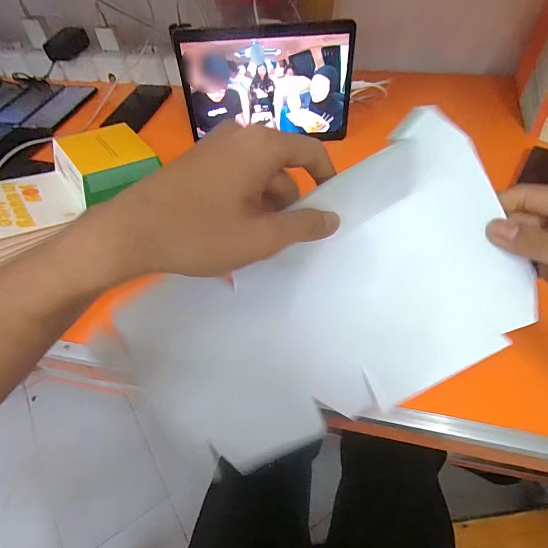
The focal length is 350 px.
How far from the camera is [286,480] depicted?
549mm

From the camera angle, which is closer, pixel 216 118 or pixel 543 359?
pixel 543 359

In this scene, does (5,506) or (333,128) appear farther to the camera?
(5,506)

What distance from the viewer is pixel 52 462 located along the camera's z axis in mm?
1213

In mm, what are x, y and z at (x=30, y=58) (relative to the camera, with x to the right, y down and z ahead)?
(-544, -481, 784)

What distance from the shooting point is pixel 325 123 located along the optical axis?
567 mm

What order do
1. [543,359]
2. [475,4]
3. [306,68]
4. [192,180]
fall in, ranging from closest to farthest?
[192,180] < [543,359] < [306,68] < [475,4]

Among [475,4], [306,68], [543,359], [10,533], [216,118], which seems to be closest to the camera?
[543,359]

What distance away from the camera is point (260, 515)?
525mm

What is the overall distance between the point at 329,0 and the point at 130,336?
2.297 feet

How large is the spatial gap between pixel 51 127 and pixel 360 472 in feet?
2.632

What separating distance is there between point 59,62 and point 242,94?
0.496 meters

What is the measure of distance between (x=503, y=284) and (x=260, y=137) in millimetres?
196

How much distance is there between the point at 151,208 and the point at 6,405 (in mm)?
1387

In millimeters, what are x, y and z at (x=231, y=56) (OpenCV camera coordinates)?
(-61, -311, 502)

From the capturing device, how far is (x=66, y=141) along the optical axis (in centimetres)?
41.4

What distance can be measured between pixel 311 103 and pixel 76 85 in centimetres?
54.4

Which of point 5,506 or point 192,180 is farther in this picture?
point 5,506

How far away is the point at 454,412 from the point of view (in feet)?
1.405

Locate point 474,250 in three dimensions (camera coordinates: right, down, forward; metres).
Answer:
(0.139, -0.016, 0.243)

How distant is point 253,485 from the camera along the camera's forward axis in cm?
54.4

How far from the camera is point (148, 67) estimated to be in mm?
729

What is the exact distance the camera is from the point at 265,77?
52.0cm
